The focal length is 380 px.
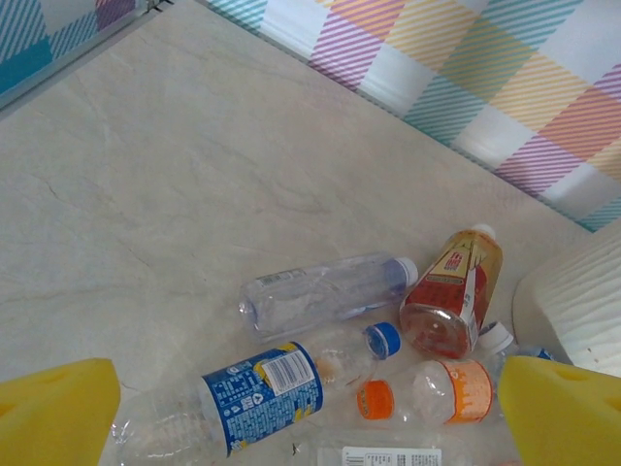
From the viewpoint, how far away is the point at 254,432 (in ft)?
0.838

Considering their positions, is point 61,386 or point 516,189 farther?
point 516,189

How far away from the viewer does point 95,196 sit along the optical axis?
35.3 cm

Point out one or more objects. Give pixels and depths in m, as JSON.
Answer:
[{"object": "tabletop", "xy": [175, 155], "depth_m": 0.407}]

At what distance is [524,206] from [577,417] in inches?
23.74

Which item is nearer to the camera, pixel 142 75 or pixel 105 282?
pixel 105 282

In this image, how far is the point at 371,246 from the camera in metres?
0.440

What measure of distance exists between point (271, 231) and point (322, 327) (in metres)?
0.125

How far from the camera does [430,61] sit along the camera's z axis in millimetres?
532

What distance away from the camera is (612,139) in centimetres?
52.9

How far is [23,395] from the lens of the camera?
2.79 inches

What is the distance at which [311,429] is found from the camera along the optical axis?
31.7 cm

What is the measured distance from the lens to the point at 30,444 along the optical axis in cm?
6.6

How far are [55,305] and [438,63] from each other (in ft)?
1.762

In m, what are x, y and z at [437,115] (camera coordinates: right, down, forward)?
(0.204, -0.184, 0.585)

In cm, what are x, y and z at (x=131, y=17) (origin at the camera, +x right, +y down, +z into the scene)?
(-25.5, -31.8, 55.4)

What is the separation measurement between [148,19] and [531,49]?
50.2cm

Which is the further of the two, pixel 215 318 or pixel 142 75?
pixel 142 75
